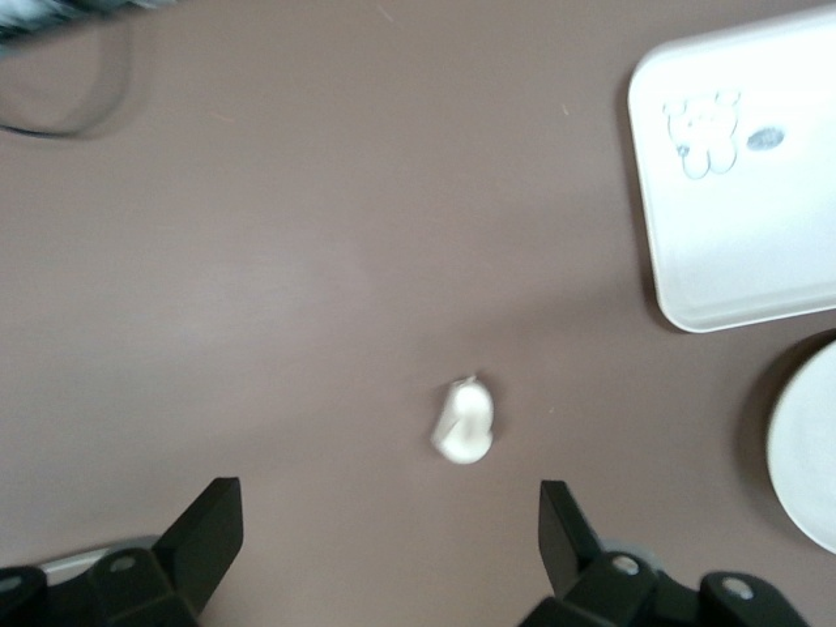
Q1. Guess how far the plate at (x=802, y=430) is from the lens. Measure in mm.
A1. 420

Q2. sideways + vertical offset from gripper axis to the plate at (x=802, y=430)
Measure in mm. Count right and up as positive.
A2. [+328, -53]

